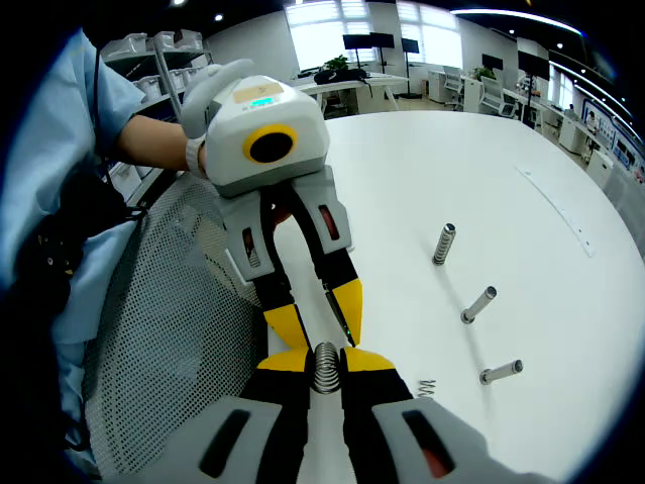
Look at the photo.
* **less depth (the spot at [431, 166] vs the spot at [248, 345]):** The spot at [248, 345]
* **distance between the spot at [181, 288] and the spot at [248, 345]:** 11 cm
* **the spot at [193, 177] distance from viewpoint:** 24 cm
